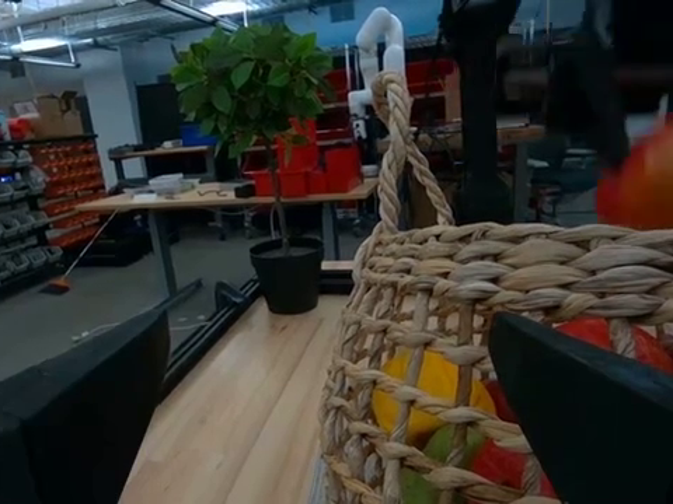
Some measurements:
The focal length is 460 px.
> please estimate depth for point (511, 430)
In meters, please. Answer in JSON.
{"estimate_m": 0.143}
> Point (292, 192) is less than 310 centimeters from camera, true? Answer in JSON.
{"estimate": true}
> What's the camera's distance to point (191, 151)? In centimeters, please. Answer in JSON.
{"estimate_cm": 457.7}
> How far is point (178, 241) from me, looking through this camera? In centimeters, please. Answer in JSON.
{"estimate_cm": 487.8}
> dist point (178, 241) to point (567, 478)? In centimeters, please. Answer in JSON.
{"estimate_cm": 511.7}
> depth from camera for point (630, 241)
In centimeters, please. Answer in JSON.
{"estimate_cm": 15.2}
